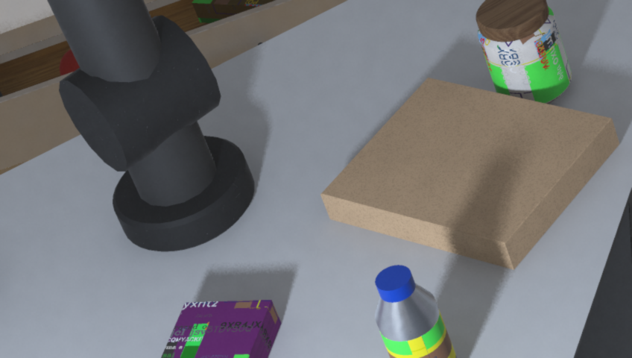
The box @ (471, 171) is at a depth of 2.2 meters.
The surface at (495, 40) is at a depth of 2.3 meters.
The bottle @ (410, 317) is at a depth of 2.0 meters.
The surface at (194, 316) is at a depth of 2.2 meters.
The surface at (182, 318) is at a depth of 2.2 meters.
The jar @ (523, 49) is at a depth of 2.3 meters.
